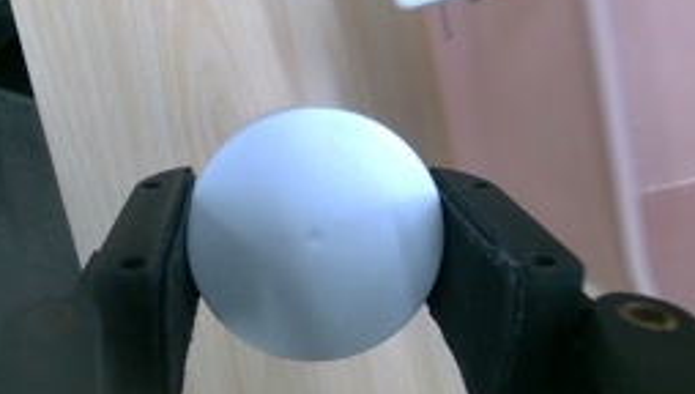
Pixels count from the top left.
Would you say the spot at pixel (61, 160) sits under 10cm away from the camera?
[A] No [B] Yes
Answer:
[A]
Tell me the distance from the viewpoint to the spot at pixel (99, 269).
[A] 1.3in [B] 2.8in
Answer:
[B]
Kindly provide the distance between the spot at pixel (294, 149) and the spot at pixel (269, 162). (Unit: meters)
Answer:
0.004m.
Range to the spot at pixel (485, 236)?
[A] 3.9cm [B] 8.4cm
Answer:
[B]
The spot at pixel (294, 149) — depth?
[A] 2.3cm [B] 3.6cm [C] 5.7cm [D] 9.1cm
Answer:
[D]
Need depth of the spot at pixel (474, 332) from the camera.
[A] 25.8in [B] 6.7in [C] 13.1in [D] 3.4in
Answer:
[D]
